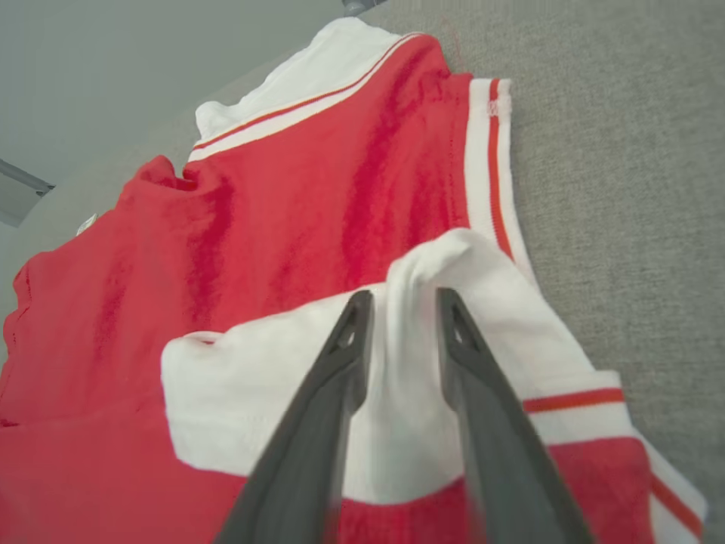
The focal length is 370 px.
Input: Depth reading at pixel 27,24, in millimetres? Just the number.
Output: 615
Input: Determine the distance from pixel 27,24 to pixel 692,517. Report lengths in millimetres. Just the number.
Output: 948
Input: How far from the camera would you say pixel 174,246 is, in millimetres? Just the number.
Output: 195
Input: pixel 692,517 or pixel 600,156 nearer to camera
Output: pixel 692,517
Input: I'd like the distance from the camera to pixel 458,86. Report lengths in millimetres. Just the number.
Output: 150
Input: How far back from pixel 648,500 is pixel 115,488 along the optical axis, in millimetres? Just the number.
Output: 89
